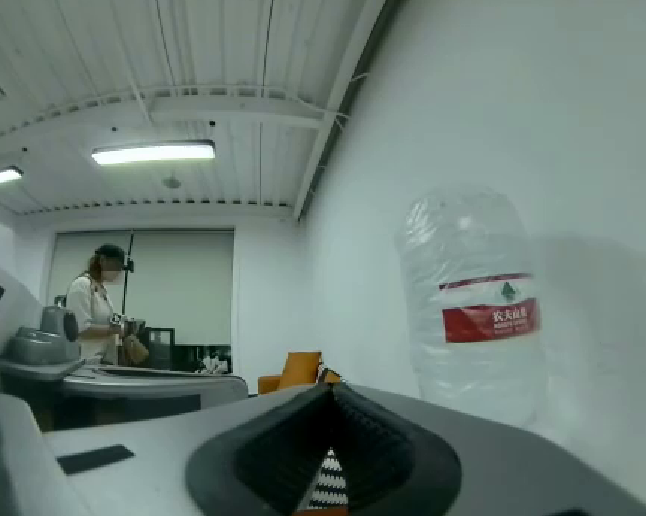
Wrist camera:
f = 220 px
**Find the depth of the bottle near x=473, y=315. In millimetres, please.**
In camera coordinates, the bottle near x=473, y=315 has a depth of 310 mm.

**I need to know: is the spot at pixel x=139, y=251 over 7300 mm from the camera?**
No

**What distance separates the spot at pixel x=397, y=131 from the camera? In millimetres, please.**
The spot at pixel x=397, y=131 has a depth from the camera of 1027 mm.

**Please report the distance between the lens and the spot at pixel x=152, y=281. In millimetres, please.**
The spot at pixel x=152, y=281 is at a depth of 2957 mm.

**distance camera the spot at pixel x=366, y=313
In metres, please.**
The depth of the spot at pixel x=366, y=313 is 1.323 m.

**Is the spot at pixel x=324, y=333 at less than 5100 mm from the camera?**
Yes

